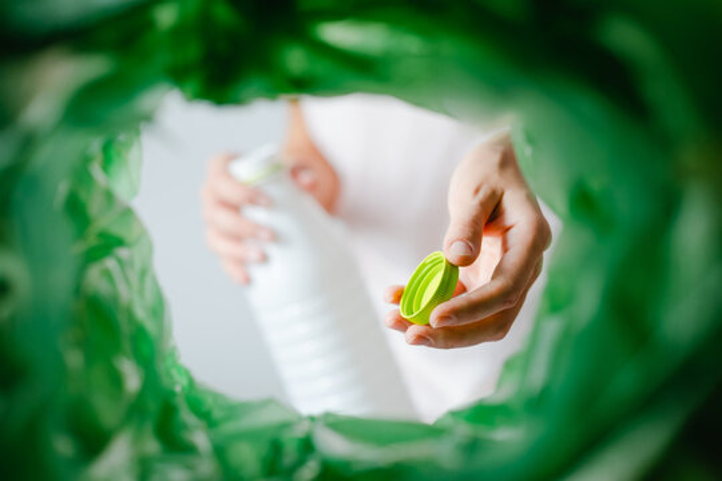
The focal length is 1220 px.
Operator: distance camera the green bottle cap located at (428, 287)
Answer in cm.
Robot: 66.2 centimetres
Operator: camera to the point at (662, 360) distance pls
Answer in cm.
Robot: 42.7 centimetres
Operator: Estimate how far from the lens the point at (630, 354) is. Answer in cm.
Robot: 43.2 centimetres
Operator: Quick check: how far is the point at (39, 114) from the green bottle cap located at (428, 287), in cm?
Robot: 28.1 centimetres
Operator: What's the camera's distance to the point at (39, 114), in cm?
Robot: 43.7 centimetres
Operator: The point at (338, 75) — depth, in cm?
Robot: 46.3 centimetres
